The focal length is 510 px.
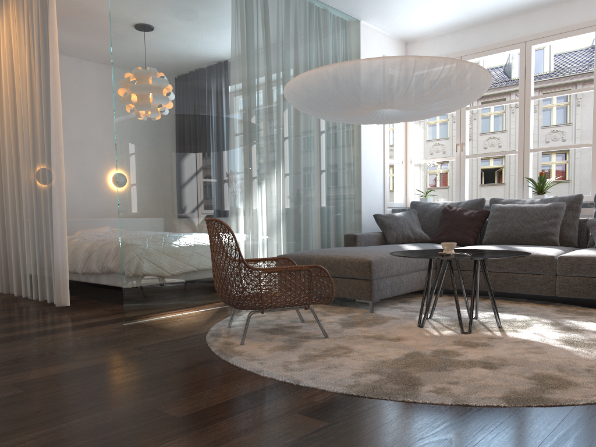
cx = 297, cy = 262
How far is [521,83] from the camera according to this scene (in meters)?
5.31

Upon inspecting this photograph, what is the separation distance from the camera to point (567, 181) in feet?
180

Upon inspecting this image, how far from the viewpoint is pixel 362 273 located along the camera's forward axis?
148 inches

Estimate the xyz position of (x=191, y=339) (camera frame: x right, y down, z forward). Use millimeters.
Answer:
(-634, 459, 3053)

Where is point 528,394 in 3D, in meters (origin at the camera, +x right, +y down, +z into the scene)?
(0.89, 0.51, 1.98)

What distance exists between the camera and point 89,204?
22.0ft

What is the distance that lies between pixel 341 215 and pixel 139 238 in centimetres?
237

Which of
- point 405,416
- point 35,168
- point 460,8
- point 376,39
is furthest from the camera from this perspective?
point 376,39

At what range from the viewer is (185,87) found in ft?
12.6

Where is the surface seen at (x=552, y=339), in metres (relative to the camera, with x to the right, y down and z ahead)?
(1.41, 0.43, 2.86)

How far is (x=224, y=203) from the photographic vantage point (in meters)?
4.16

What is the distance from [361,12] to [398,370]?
4.19 meters

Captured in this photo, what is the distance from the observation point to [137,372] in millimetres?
2395

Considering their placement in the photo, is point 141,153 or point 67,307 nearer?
point 141,153

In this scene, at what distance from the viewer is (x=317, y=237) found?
16.6 feet

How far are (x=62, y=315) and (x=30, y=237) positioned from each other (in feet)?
2.97

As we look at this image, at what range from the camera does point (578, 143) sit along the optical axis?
5369 centimetres

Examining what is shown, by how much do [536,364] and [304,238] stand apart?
2.82m

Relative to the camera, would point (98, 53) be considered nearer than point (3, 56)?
No

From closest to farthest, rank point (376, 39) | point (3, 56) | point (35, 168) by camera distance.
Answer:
point (35, 168), point (3, 56), point (376, 39)

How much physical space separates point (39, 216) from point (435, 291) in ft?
11.8

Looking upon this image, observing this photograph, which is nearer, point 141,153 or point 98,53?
point 141,153

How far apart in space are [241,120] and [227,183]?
547mm
